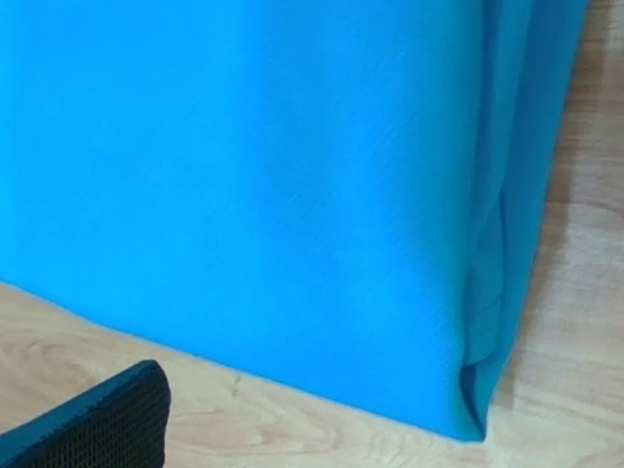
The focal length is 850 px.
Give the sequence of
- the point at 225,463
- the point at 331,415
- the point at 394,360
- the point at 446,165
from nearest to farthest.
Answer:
the point at 446,165 → the point at 394,360 → the point at 331,415 → the point at 225,463

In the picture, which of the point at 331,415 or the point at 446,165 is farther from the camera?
the point at 331,415

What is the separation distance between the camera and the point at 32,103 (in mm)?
243

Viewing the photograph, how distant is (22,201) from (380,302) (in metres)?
0.120

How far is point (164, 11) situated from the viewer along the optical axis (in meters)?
0.206

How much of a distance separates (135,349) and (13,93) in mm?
101

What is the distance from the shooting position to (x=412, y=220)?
182 mm

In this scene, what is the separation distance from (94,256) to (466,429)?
11.6cm

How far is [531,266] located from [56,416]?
0.121 metres

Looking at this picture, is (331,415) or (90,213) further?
(331,415)

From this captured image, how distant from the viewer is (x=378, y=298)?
195mm

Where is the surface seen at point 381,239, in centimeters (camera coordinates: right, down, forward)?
(1.6, 0.1, 18.8)

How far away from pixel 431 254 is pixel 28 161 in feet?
0.419

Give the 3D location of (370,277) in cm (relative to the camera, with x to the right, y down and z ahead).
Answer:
(1.4, 1.0, 19.4)

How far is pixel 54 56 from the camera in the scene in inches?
9.12

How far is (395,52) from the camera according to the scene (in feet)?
0.566

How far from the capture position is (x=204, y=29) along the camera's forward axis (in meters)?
0.200

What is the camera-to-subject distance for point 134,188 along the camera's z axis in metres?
0.231

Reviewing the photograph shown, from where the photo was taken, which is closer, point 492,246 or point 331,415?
point 492,246

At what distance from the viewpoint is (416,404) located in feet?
0.663

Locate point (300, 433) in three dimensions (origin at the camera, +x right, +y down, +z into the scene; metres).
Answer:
(-0.003, 0.065, 0.275)

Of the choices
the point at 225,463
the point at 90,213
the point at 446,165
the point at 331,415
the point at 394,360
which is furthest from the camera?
the point at 225,463

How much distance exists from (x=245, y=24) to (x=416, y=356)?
8.4cm
